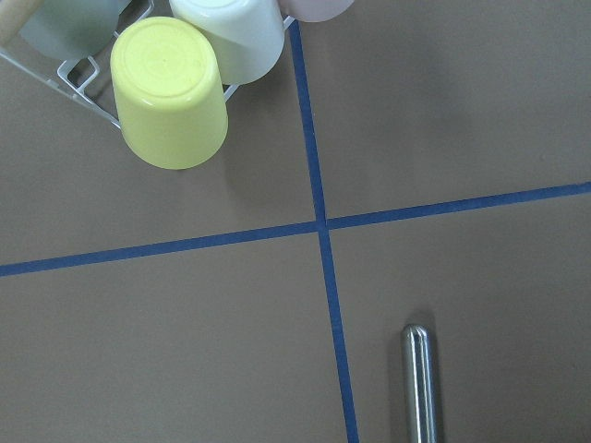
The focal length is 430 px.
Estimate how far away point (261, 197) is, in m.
0.39
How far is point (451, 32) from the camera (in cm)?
38.7
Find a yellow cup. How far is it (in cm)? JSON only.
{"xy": [167, 83], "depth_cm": 23.5}
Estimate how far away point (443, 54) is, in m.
0.39
